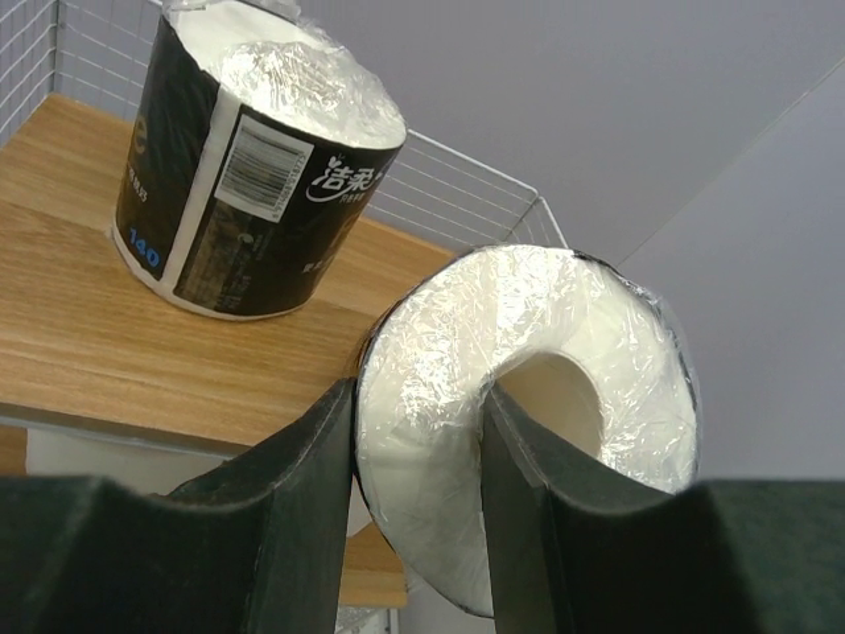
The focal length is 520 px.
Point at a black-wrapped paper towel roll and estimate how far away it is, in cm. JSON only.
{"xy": [268, 139], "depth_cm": 17.7}
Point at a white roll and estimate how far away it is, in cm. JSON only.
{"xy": [578, 344], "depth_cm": 14.1}
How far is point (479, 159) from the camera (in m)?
0.407
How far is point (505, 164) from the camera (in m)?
0.412
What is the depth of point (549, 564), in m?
0.062
